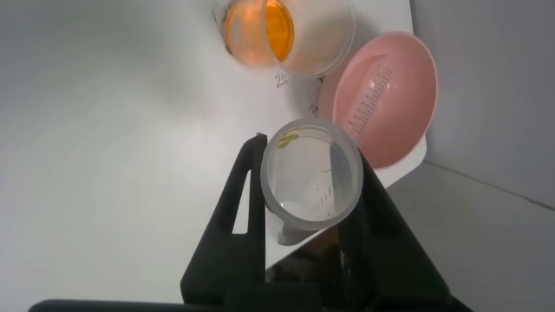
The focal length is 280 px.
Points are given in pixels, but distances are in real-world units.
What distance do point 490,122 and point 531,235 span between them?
0.178 metres

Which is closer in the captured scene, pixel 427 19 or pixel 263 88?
pixel 263 88

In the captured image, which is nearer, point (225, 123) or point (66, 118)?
point (66, 118)

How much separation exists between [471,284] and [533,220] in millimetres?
272

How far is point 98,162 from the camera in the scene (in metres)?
0.268

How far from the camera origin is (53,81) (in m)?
0.235

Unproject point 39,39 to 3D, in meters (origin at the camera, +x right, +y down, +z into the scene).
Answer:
(-0.190, -0.096, 0.224)

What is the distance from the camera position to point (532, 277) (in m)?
0.428

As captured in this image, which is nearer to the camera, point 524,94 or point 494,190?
point 524,94

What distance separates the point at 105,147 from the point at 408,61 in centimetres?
34.1

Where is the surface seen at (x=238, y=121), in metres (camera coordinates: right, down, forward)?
(-0.041, -0.042, 0.316)

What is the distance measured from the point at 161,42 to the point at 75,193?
0.166 m

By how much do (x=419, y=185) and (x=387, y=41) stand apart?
0.347 meters

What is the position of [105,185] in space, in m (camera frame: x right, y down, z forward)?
(-0.168, 0.026, 0.276)

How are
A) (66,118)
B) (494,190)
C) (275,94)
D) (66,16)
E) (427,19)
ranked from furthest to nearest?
(494,190), (427,19), (275,94), (66,118), (66,16)

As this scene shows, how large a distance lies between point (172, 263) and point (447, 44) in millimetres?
434

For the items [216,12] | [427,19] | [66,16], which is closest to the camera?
[66,16]

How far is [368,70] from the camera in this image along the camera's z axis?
34.2 centimetres

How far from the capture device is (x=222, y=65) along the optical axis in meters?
0.291

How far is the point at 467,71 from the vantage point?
34.8cm

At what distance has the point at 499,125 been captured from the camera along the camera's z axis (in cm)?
34.9

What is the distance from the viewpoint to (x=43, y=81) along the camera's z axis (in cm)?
23.3

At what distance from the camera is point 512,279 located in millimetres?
464
